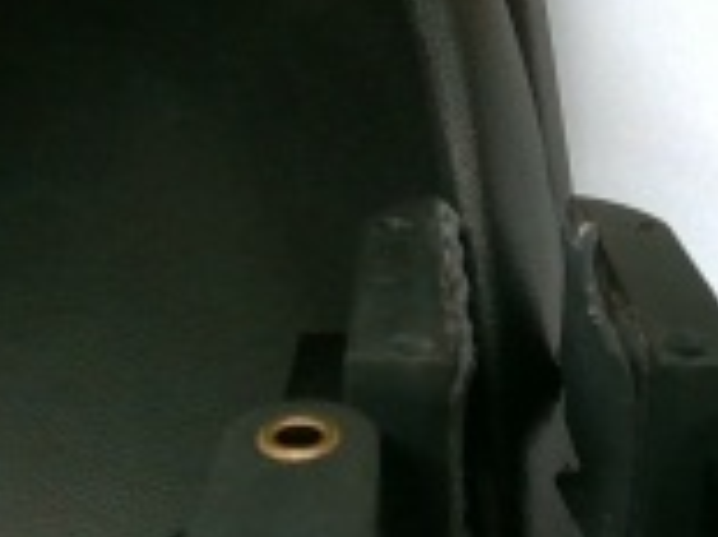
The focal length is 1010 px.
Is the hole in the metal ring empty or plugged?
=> It looks empty, with only darkness showing inside.
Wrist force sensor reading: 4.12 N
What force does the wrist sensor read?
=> 4.12 N
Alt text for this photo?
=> Close-up of dark gripper parts with a brass-coloured ring, against a dark surface and a bright white area.
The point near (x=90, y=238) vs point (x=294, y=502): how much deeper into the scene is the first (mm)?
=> 99mm.
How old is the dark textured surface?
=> The photo can't tell us how old it is.
